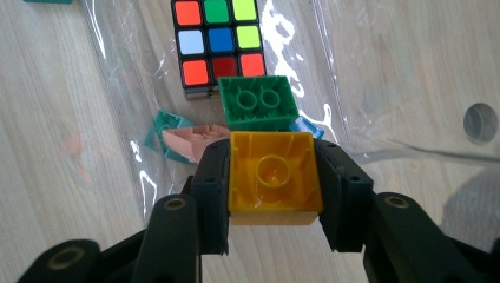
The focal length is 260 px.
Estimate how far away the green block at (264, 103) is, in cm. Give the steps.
Actual span ≈ 4.6 cm
Edges: (222, 103), (295, 103)
Span in the image = 295 − 222 = 73 px
Depth = focal length × actual span / span in the image = 260 × 4.6 / 73 = 16.4 cm
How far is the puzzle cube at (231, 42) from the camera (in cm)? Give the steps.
Actual span ≈ 5.4 cm
Edges: (178, 50), (261, 39)
Span in the image = √((261 − 178)² + (50 − 39)²) = 84 px
Depth = focal length × actual span / span in the image = 260 × 5.4 / 84 = 16.7 cm
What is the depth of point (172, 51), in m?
0.21
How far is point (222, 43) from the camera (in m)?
0.16
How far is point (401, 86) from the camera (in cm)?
26.0
